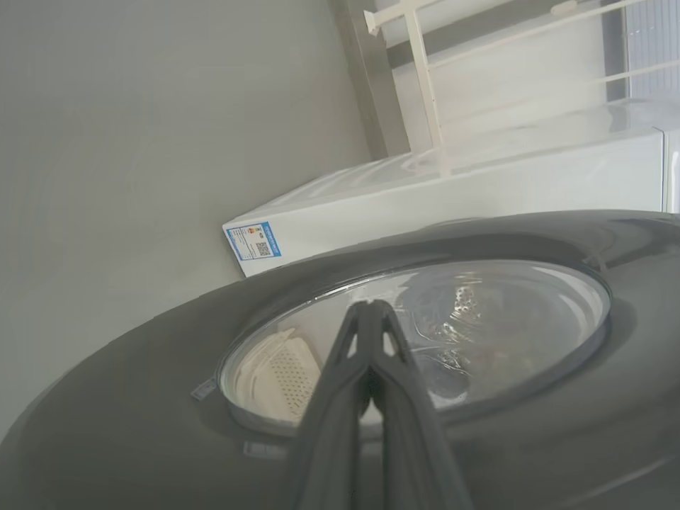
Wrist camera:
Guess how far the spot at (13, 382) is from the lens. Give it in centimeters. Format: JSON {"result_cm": 43.3}
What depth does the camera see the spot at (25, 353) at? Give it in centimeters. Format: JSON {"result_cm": 44.6}
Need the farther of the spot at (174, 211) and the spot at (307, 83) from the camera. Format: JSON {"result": "spot at (307, 83)"}
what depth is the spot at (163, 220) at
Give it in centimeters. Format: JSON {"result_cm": 61.4}
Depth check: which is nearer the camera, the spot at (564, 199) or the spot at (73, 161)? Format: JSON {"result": "spot at (564, 199)"}
